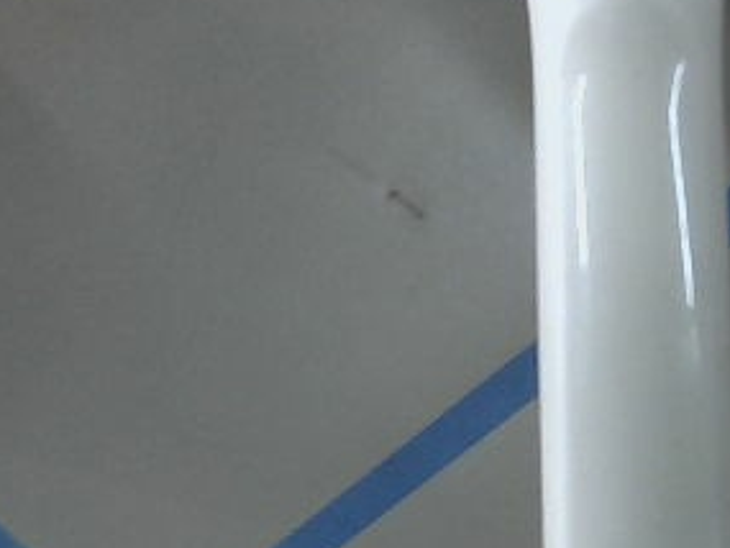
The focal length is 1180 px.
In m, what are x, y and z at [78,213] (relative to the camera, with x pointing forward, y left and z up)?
(0.262, 0.059, 0.013)

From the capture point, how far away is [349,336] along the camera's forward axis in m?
0.26

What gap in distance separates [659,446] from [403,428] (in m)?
0.13

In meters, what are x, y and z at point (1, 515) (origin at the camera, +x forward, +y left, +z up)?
(0.297, 0.084, -0.057)

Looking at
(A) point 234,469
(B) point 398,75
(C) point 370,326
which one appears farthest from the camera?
(A) point 234,469

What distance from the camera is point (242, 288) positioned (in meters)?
0.26

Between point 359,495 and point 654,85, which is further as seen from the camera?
point 359,495

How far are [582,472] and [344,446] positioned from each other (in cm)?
13.1

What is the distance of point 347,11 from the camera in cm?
23.0

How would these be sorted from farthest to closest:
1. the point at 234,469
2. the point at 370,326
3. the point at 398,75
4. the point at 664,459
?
the point at 234,469 → the point at 370,326 → the point at 398,75 → the point at 664,459

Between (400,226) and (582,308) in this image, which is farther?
(400,226)

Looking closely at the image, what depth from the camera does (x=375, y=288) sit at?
0.818ft

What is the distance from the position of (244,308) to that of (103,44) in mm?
61

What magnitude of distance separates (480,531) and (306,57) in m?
0.11

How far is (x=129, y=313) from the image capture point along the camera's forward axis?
0.877ft

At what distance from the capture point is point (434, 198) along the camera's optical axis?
23.9 cm

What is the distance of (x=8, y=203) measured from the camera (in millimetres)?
265

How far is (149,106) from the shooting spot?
9.78 inches

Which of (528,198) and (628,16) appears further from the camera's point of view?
(528,198)

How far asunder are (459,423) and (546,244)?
0.382 ft

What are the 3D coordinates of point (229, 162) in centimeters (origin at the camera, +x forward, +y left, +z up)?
(24.8, 2.7, 2.3)

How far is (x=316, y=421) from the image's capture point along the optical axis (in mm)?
265
